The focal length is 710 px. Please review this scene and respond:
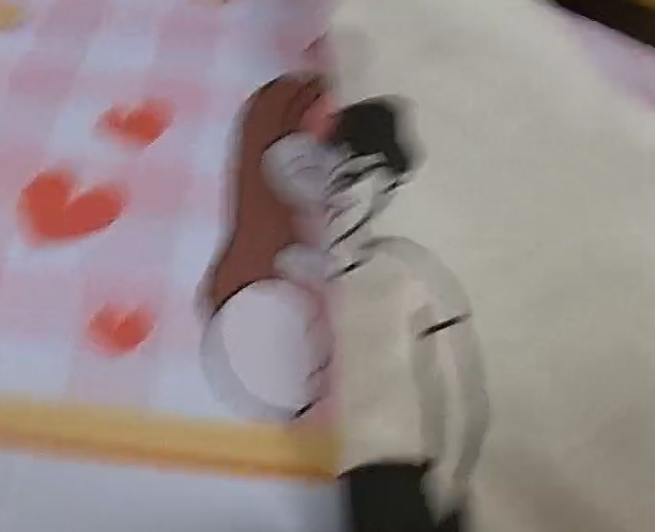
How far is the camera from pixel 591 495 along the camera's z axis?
0.181m

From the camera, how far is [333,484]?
0.171m

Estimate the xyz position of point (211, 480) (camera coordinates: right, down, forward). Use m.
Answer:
(-0.028, 0.051, 0.162)

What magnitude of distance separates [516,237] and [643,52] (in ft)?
0.910

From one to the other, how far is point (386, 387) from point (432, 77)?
133mm

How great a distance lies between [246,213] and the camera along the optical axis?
225mm

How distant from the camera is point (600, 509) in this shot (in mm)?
179

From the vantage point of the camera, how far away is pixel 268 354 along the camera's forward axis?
0.636ft

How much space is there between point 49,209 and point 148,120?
2.11 inches

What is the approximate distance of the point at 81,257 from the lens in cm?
19.6

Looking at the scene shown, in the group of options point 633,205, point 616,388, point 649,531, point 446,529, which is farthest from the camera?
point 633,205

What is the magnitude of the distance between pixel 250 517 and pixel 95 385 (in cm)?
5.3

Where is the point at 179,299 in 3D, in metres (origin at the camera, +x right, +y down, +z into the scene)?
(-0.042, 0.009, 0.197)

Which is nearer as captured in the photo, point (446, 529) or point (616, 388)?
point (446, 529)

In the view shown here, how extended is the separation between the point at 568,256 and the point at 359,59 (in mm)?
105

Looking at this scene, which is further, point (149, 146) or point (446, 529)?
point (149, 146)

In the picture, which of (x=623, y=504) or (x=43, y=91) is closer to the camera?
(x=623, y=504)

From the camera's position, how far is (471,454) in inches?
6.98

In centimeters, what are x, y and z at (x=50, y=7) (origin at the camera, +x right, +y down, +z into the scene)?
(-11.7, -11.5, 27.2)

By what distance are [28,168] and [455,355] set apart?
14.5 cm

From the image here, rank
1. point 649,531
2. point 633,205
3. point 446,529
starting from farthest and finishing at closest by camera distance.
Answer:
point 633,205 > point 649,531 > point 446,529

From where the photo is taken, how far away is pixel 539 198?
0.243 meters

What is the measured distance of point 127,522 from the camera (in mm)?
147
